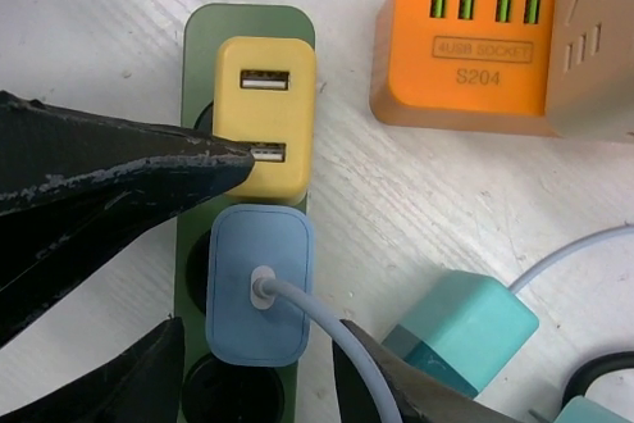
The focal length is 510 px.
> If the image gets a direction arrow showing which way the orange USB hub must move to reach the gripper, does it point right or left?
left
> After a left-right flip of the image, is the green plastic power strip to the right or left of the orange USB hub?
right
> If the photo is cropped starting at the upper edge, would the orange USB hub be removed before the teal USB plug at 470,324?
yes
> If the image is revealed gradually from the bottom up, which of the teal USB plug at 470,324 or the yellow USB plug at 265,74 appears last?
the yellow USB plug
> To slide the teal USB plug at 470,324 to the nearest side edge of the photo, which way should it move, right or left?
right
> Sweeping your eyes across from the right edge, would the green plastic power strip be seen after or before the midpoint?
after
